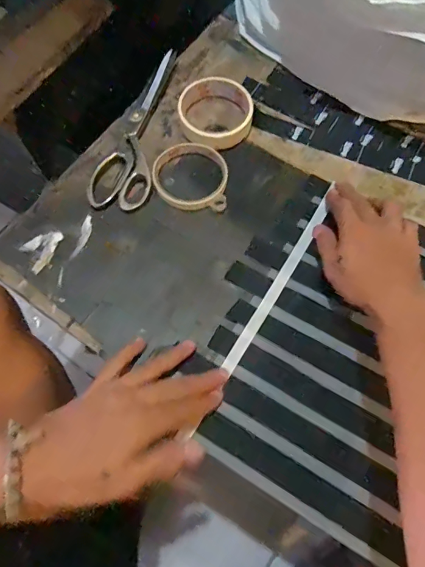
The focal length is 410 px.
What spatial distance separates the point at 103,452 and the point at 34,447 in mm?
49

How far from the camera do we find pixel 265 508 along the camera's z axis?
69.8 cm

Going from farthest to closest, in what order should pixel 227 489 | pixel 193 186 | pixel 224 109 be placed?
1. pixel 227 489
2. pixel 224 109
3. pixel 193 186

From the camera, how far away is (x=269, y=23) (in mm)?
532

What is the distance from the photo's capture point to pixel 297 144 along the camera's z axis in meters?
0.51

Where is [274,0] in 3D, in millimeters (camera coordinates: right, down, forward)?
(78, -354, 520)

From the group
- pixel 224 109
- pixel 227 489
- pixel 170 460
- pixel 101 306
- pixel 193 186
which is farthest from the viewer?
pixel 227 489

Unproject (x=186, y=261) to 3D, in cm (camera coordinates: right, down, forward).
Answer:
(-2.8, -2.4, 44.4)

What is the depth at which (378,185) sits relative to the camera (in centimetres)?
48.6

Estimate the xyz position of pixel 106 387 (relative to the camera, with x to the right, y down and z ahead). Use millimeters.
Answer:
(-90, 88, 351)

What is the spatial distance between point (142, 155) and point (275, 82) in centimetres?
20.4

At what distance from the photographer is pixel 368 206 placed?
0.43 m

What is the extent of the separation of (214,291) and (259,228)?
9.1cm

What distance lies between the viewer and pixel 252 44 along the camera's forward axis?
556 millimetres

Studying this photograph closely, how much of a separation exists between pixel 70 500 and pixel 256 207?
332 millimetres

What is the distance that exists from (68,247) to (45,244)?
0.081 feet

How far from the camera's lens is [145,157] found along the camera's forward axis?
19.04 inches

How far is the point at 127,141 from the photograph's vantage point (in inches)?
19.22

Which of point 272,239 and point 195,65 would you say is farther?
point 195,65

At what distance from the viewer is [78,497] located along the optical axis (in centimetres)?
28.5

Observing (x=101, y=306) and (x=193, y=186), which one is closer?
(x=101, y=306)

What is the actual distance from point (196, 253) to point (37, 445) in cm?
23.6

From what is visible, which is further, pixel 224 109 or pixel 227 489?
pixel 227 489
